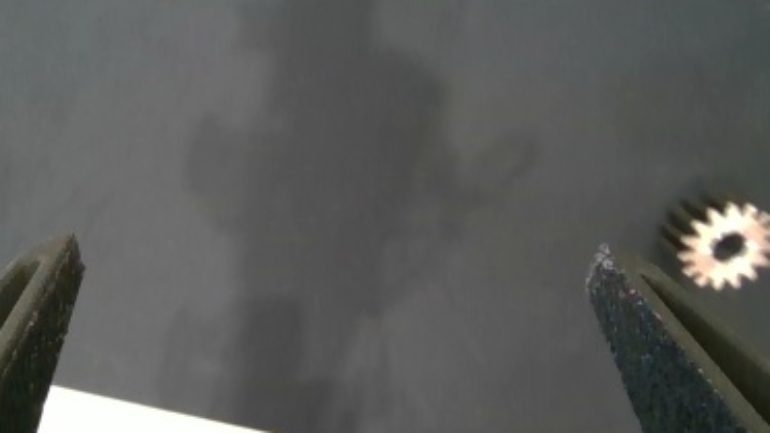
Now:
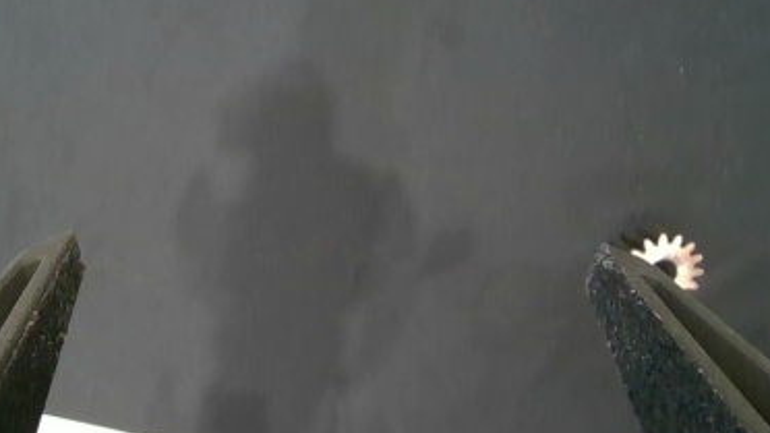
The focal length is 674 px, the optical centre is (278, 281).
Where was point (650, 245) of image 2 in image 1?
[717, 216]
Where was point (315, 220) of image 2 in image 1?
[337, 185]
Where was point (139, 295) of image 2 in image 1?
[146, 265]
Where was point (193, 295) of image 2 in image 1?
[204, 265]
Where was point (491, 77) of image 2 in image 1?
[542, 20]
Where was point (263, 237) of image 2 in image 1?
[279, 203]
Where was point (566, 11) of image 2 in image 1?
out of view
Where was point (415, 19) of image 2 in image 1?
out of view
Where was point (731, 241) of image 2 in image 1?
out of view
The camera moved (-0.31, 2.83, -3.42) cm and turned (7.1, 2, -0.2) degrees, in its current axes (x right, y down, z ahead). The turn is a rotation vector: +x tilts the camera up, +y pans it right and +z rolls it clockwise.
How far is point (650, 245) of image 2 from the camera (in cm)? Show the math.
Same point in image 1: (717, 216)
Lens distortion: small
Without the rotation = (717, 216) rotated by (-7.1, -2, 0.2) degrees = (683, 302)
Parallax in y = 302 - 245 = 57 px
Pixels from centre = 302 - 281 = 21 px
Depth = (focal length × move down - pixels from centre × move ahead) / parallax = (674 × 2.83 - 21 × (-3.42)) / 57 = (1907.42 - (-71.82)) / 57 = 1979.24 / 57 = 34.7 cm
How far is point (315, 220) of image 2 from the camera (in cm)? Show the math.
Same point in image 1: (337, 185)
Lens distortion: small
Without the rotation = (337, 185) rotated by (-7.1, -2, 0.2) degrees = (313, 269)
Parallax in y = 269 - 220 = 49 px
Pixels from centre = 269 - 281 = -12 px
Depth = (focal length × move down - pixels from centre × move ahead) / parallax = (674 × 2.83 - (-12) × (-3.42)) / 49 = (1907.42 - 41.04) / 49 = 1866.38 / 49 = 38.1 cm
